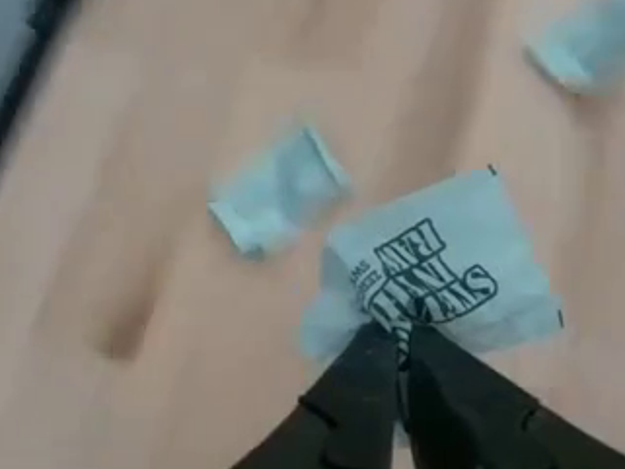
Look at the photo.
how far away is the point at (x=265, y=454) from the camera in this shot
6.3cm
Say the depth of the point at (x=234, y=302).
23.0cm
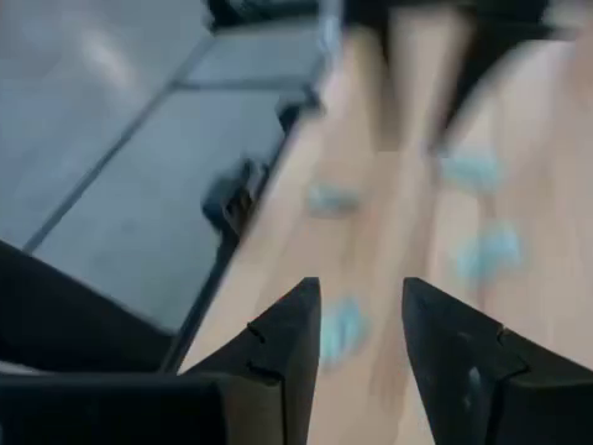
how far away is the point at (x=383, y=284) from the camera in this shot
33.4cm
Say the depth of the point at (x=512, y=319).
28.4cm
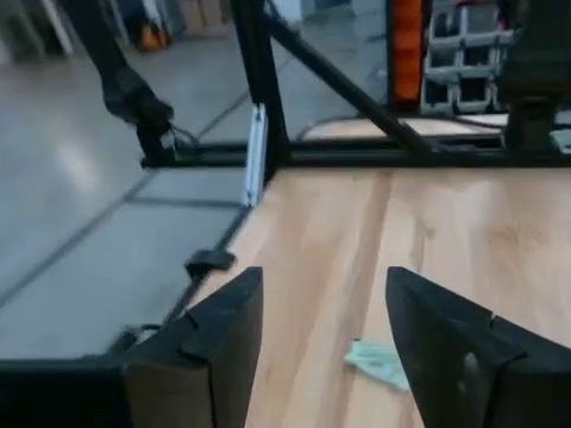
how far away is the point at (x=159, y=255) from the camera in this shot
190.0cm
Say the depth of the point at (x=495, y=192).
48.1cm
